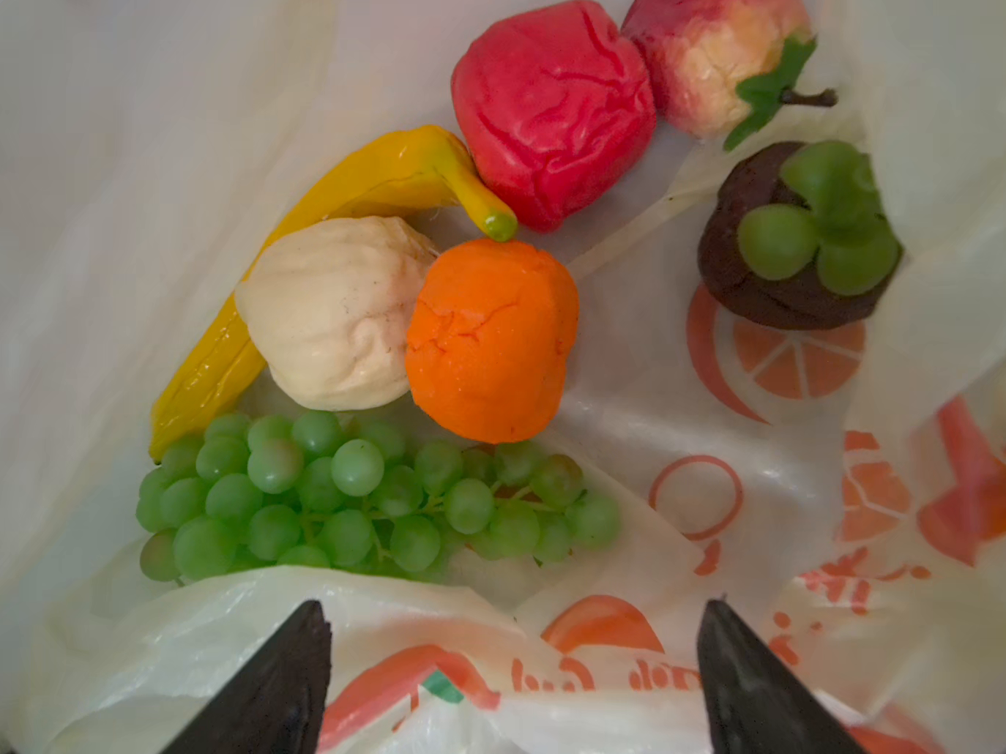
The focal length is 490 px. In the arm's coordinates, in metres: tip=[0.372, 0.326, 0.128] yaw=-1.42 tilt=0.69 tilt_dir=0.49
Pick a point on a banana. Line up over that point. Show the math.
Banana: at (381, 178)
Where the gripper would land: (583, 530)
Error right in the image ≈ -0.077 m
Error up in the image ≈ 0.128 m
Image right, in the arm's axes = (cos(yaw), sin(yaw)) = (cos(-1.42), sin(-1.42)) = (0.150, -0.989)
Image up, in the arm's axes = (-sin(yaw), cos(yaw)) = (0.989, 0.150)
Move = error right * image right + error up * image up = -0.077 * (0.150, -0.989) + 0.128 * (0.989, 0.150) = (0.115, 0.095) m
New position = tip + move = (0.372, 0.326) + (0.115, 0.095) = (0.487, 0.421) m
Length of the move = sqrt(0.115^2 + 0.095^2) = 0.149 m
Lined up already (within 0.02 m)? 0.149 >= 0.02, so no
